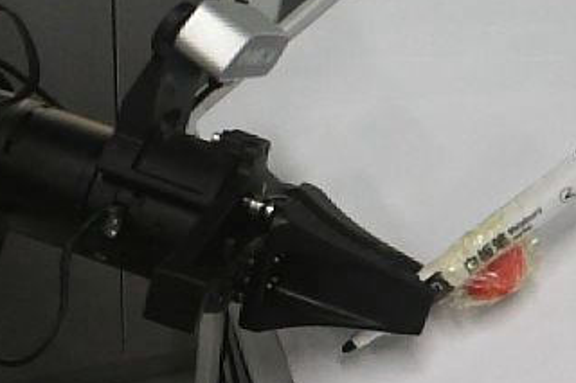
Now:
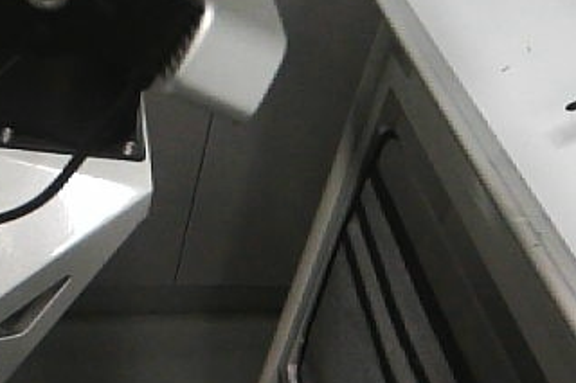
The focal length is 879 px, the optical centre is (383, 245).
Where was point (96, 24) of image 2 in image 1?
moved
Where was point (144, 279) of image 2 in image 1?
[89, 361]
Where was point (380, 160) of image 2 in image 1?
hidden
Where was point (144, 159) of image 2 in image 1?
out of view
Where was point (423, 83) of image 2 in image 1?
hidden
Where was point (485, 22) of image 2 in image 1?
hidden
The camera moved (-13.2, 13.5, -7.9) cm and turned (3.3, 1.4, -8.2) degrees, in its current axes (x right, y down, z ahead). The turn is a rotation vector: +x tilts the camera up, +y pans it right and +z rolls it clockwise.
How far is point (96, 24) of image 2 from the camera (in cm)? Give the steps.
Same point in image 1: it moved, so can't triangulate
Estimated depth: about 18.6 cm
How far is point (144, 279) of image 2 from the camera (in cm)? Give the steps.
Same point in image 1: (89, 361)
Lens distortion: small
Without the rotation = (89, 361) rotated by (-3.3, -1.4, 8.2) degrees = (45, 368)
Shift in x = 45 - 144 = -99 px
Pixels from centre = 45 - 383 = -338 px
Depth = (focal length * move right - pixels from centre * move ahead) / shift = (879 * (-13.2) - (-338) * (-7.9)) / (-99) = (-11602.8 - 2670.2) / (-99) = -14273 / (-99) = 144.2 cm
